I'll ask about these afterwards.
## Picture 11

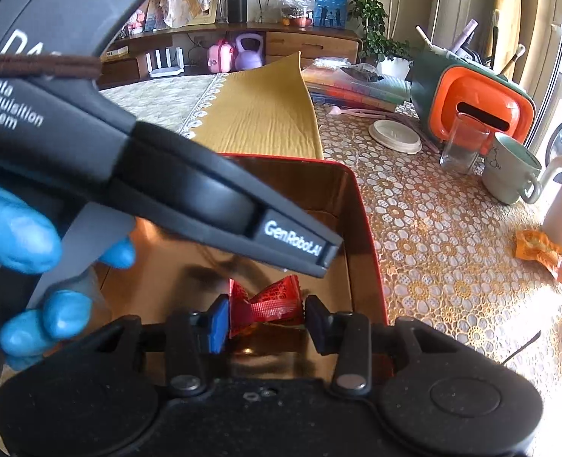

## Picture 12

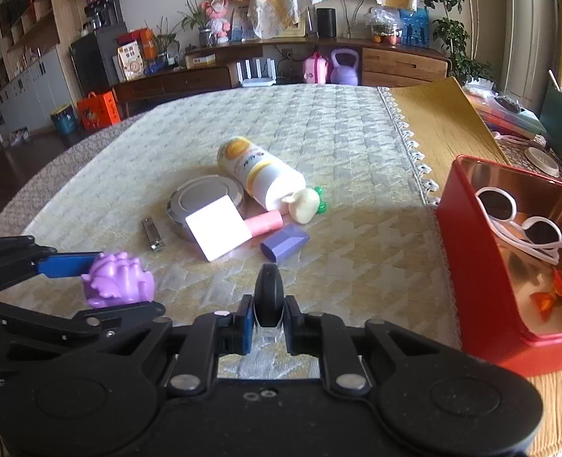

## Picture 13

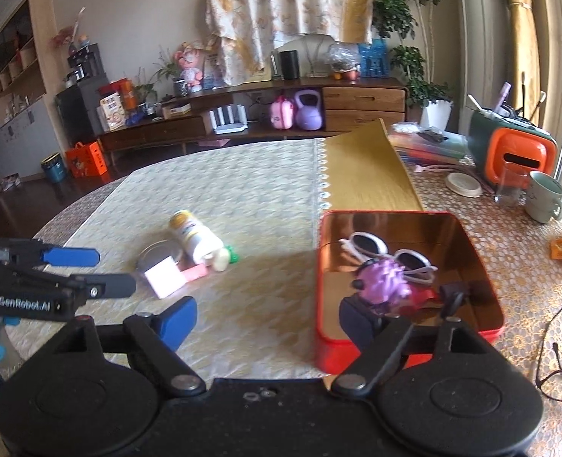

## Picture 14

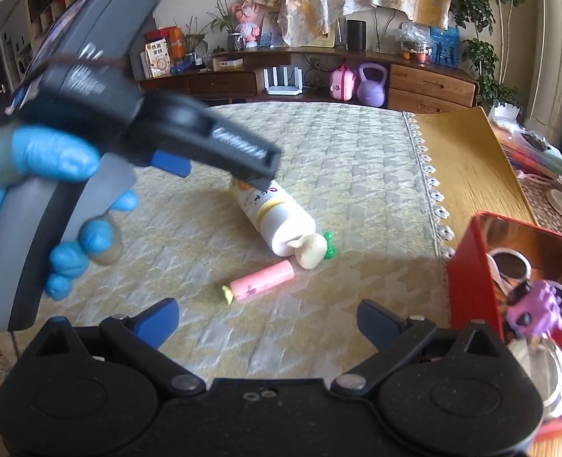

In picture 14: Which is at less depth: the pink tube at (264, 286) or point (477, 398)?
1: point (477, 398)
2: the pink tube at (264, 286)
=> 1
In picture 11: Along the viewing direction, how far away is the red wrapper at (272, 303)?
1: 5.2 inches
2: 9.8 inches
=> 1
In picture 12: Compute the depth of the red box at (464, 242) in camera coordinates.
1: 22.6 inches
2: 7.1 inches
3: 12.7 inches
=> 2
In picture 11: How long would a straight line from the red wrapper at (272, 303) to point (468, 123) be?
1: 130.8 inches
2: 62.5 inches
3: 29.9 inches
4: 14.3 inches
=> 4
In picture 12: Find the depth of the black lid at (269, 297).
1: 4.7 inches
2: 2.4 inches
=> 1
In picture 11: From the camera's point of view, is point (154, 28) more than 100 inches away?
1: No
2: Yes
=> 1
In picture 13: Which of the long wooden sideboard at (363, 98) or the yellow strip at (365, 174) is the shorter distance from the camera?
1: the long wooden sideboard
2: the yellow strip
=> 2
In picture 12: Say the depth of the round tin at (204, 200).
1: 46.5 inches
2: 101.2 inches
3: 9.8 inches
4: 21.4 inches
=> 3
